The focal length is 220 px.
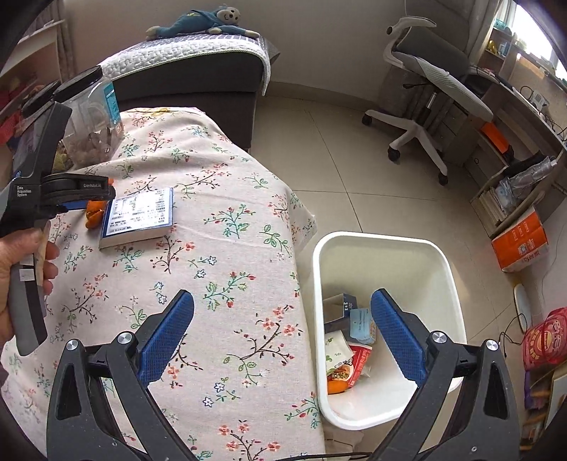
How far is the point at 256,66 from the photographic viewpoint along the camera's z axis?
422 millimetres

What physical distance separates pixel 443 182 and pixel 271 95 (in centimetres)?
103.7

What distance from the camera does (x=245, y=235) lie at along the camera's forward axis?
0.233m

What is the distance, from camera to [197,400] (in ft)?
0.439

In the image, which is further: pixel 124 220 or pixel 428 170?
pixel 428 170

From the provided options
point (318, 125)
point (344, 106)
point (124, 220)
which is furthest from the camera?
point (344, 106)

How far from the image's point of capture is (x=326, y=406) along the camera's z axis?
0.144 m

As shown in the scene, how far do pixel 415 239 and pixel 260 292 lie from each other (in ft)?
0.741

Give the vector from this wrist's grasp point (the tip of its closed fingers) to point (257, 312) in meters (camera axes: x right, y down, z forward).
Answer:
(-0.025, 0.038, 0.062)

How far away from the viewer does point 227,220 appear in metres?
0.240

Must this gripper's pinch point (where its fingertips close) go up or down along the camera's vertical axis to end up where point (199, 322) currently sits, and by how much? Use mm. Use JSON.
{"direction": "down", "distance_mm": 45}

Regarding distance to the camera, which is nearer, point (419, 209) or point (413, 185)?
point (419, 209)

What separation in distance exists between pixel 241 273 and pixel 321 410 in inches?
6.06

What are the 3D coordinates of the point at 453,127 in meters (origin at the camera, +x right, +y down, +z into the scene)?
(1.043, -0.644, 0.927)

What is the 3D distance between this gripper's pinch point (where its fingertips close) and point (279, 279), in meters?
0.083

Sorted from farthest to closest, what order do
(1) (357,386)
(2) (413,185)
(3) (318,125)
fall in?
(3) (318,125) > (2) (413,185) > (1) (357,386)

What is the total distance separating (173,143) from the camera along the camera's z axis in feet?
0.976

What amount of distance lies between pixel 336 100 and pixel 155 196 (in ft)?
4.076

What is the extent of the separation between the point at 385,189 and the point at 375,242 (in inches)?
22.89

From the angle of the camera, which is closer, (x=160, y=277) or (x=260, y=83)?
(x=160, y=277)

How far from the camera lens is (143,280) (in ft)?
0.603

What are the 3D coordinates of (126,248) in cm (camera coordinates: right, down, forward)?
(-17.5, 1.8, 19.8)

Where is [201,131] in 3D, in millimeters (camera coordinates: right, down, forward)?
(-146, -178, 340)

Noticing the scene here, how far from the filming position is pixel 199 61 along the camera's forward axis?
380 millimetres

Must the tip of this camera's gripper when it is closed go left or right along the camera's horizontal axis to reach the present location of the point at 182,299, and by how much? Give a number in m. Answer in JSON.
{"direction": "left", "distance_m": 0.050}

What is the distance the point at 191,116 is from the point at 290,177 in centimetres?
40.3

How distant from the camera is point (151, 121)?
319 millimetres
